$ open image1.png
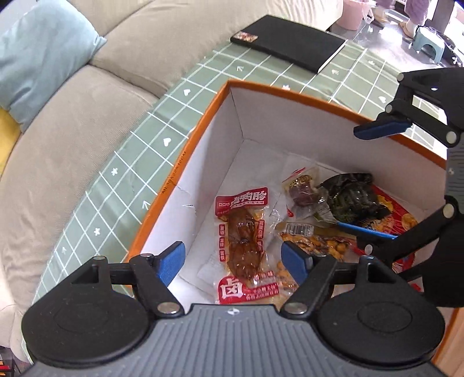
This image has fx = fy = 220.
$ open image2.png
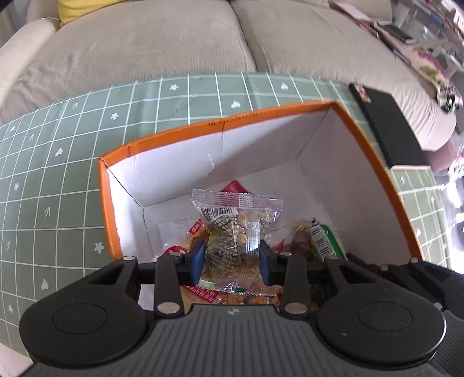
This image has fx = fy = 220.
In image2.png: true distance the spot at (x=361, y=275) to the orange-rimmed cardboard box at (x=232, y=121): 13.2 centimeters
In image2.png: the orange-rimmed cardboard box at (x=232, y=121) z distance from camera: 15.5 centimeters
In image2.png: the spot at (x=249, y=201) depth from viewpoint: 15.5 centimeters
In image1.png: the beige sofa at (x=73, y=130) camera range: 39.2 centimeters
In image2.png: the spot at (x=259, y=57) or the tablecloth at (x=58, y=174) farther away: the spot at (x=259, y=57)
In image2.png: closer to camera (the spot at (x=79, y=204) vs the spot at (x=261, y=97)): the spot at (x=79, y=204)
